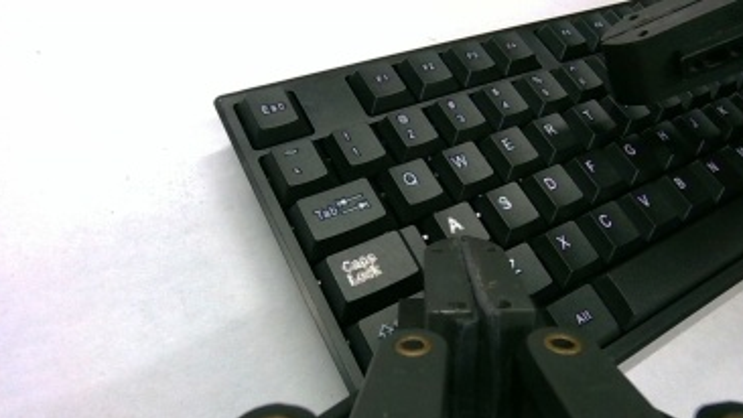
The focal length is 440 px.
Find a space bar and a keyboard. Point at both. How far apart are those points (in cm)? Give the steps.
Space bar: pixel (640, 287), depth ≈ 13.2 cm
Keyboard: pixel (461, 136), depth ≈ 14.6 cm
Difference across the image ≈ 7.2 cm
Depth difference = 14.6 − 13.2 = 1.4 cm
Distance = √(difference across the image² + depth difference²) = √(7.2² + 1.4²) = 7.3 cm
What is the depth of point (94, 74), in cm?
15.7
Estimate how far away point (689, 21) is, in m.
0.123
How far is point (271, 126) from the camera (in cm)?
13.2
